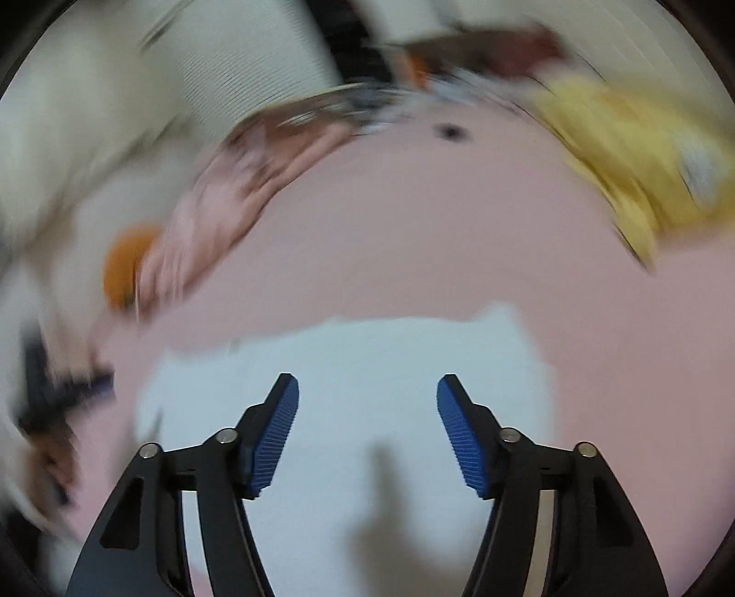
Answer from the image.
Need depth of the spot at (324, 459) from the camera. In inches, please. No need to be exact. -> The spot at (324, 459) sits about 8 inches away.
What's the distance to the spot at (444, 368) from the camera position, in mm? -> Its depth is about 209 millimetres.
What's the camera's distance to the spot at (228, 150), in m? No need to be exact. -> Close to 0.97 metres.
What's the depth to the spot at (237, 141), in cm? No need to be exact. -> The camera is 95 centimetres from the spot at (237, 141).
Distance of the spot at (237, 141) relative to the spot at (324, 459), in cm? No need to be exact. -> I'd say 122 centimetres.
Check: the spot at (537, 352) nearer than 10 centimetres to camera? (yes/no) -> No
